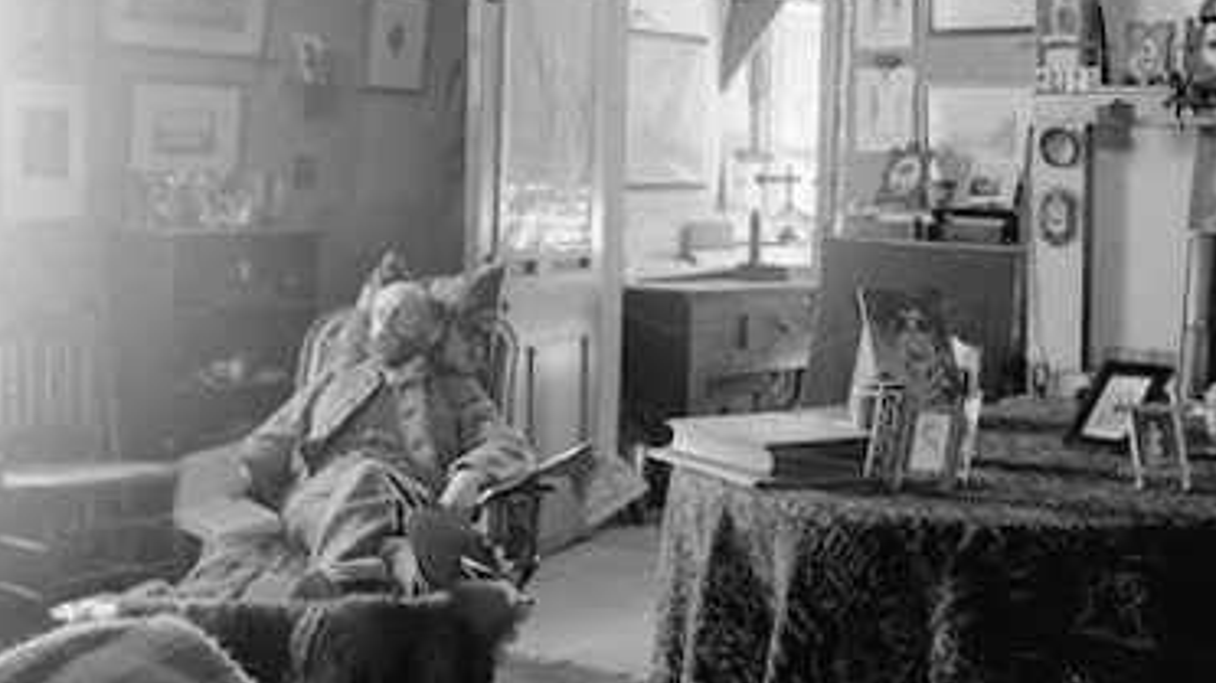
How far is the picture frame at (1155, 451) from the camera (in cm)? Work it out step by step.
Edge pixels: (1148, 399), (1148, 488)
True size ~ 17.8 cm
Apparent size = 488 - 399 = 89 px
Focal length ~ 1680 px
Depth = focal length * true size / apparent size = 1680 * 17.8 / 89 = 336.0 cm
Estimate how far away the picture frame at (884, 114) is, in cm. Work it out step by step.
Edge pixels: (884, 66), (884, 152)
True size ~ 33.5 cm
Apparent size = 152 - 66 = 86 px
Depth = focal length * true size / apparent size = 1680 * 33.5 / 86 = 654.4 cm
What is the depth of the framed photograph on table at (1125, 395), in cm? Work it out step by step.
Edge pixels: (1067, 439), (1173, 370)
True size ~ 28.3 cm
Apparent size = sqrt((1173 - 1067)**2 + (439 - 370)**2) = 126 px
Depth = focal length * true size / apparent size = 1680 * 28.3 / 126 = 377.3 cm
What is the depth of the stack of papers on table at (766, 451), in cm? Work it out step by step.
Edge pixels: (665, 448), (868, 439)
True size ~ 39.4 cm
Apparent size = sqrt((868 - 665)**2 + (448 - 439)**2) = 203 px
Depth = focal length * true size / apparent size = 1680 * 39.4 / 203 = 326.1 cm
